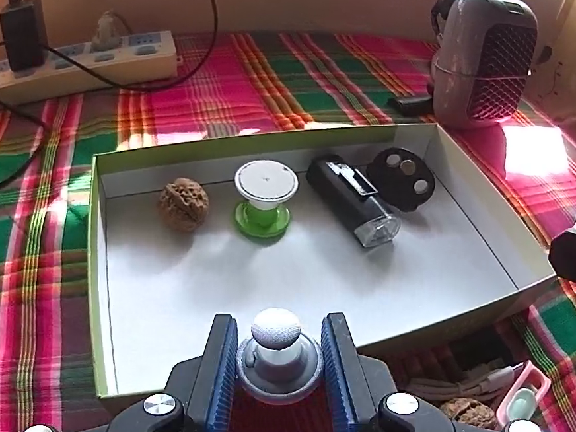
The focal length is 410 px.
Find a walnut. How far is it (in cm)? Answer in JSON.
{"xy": [183, 203], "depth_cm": 21.5}
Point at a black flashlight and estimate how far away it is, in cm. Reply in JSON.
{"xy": [353, 203], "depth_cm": 23.3}
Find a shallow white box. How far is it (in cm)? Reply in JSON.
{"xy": [475, 197], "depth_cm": 25.5}
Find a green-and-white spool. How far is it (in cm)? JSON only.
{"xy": [264, 199], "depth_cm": 21.0}
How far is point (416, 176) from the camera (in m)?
0.26
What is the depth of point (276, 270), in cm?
21.9
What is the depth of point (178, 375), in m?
0.09
